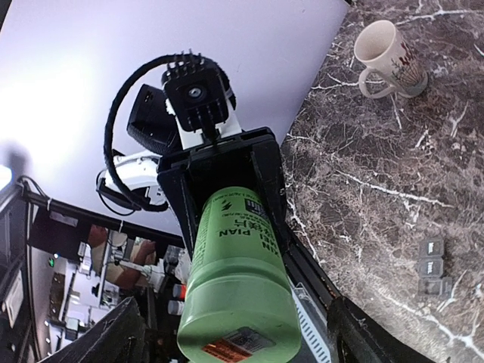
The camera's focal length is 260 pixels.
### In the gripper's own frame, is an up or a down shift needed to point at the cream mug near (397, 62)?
up

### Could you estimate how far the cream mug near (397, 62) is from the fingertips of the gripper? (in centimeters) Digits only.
43.4

